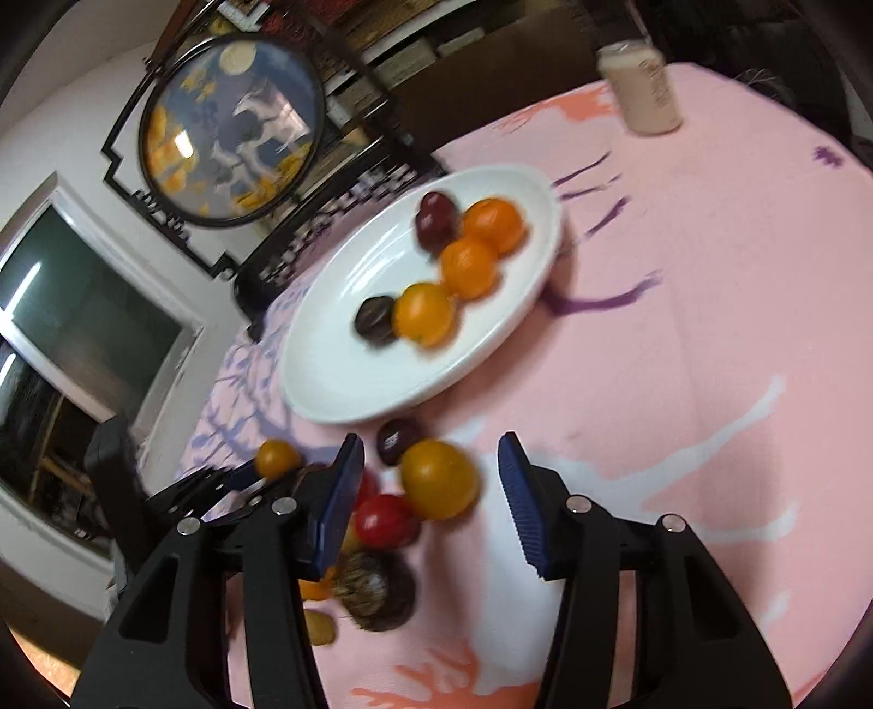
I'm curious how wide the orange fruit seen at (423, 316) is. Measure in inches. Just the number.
1.5
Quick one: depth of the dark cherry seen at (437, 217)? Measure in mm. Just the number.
247
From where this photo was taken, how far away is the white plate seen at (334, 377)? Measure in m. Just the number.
0.259
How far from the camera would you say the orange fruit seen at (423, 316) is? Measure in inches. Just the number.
7.7
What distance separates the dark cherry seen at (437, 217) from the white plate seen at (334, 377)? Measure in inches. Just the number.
5.9
